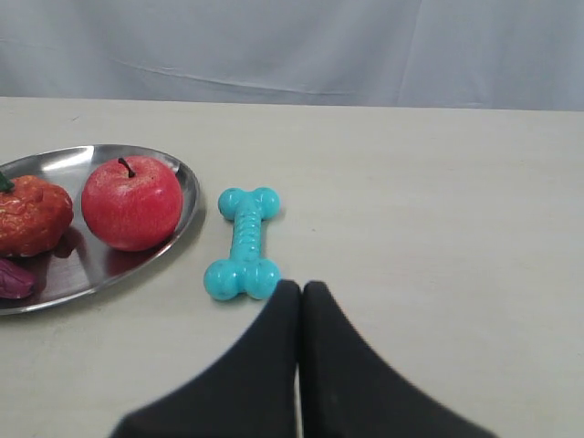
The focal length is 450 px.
Input: Quick check: how far is the spot at x=535, y=268 from the bone at x=245, y=245?
a: 0.484 m
b: 1.894 m
c: 0.958 m
d: 0.245 m
Output: d
Input: Depth of the bone at x=245, y=245 from the viewer?
a: 0.377 m
b: 0.548 m
Output: a
Input: Compared with the spot at x=483, y=242, is the spot at x=32, y=154 farther from the camera?
a: No
b: Yes
Output: b
Input: Measure the spot at x=119, y=87 to the spot at x=483, y=242, straight line.
a: 0.160 m
b: 0.955 m
c: 0.290 m
d: 0.526 m
Output: b
Input: Camera distance of the spot at x=27, y=190?
a: 0.190 m
b: 0.091 m
c: 0.396 m
Output: c
Input: I want the depth gap: how far behind the spot at x=40, y=245 is the spot at x=119, y=87?
a: 0.706 m
b: 1.317 m
Output: a
Input: Please tell me the depth of the spot at x=165, y=280 as seen from the camera.
a: 0.197 m
b: 0.728 m
c: 0.102 m
d: 0.378 m
Output: d
